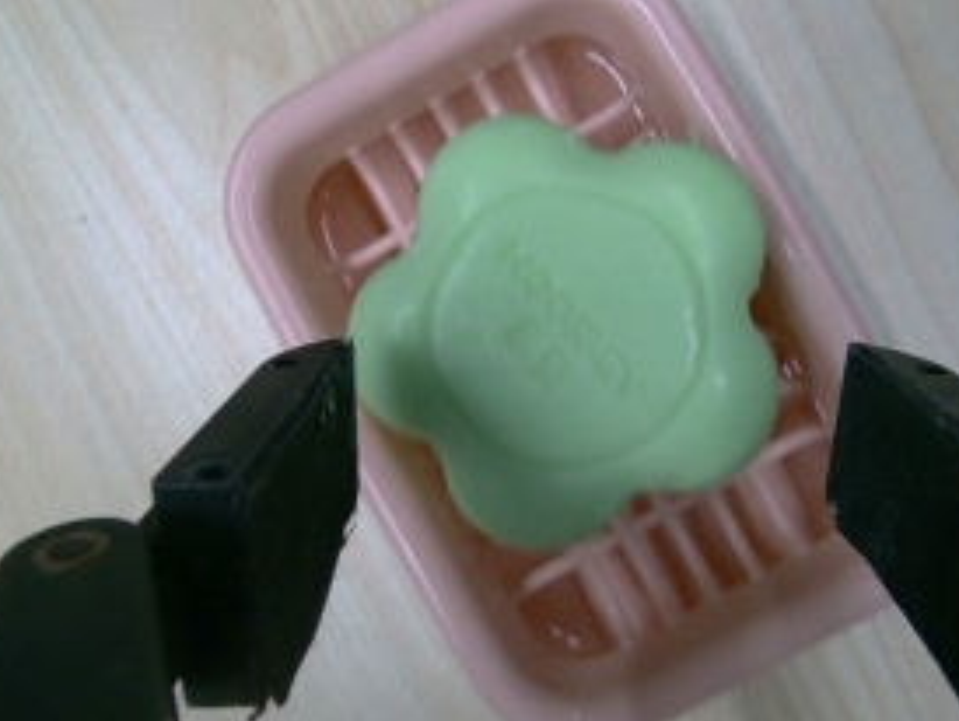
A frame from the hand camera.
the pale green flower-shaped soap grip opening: 5.6cm
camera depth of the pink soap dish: 13.9cm
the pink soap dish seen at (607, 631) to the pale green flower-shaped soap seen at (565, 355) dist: 6.2cm
